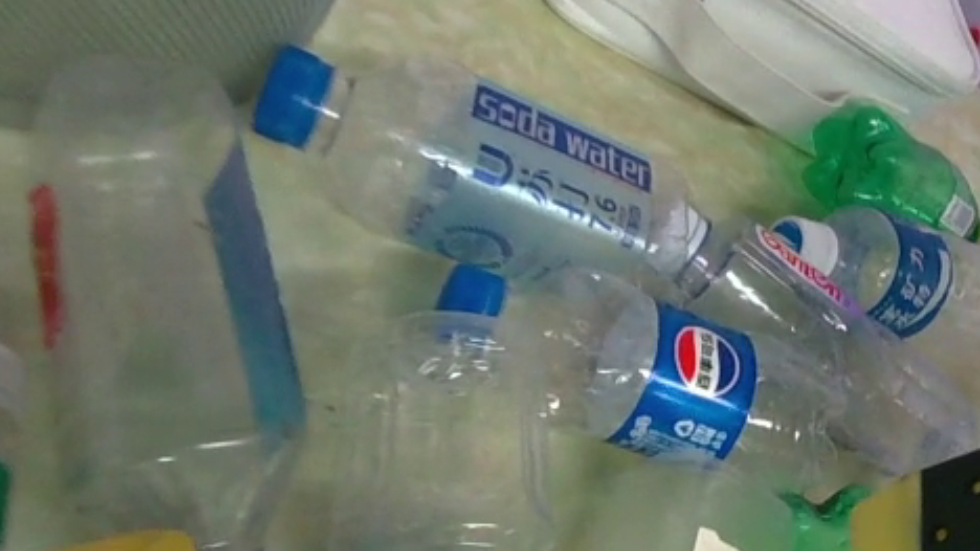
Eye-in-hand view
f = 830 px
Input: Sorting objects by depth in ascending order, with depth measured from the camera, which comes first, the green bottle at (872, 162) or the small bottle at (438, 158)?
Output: The small bottle
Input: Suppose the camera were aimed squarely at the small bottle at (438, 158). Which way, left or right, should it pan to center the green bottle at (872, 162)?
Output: Right
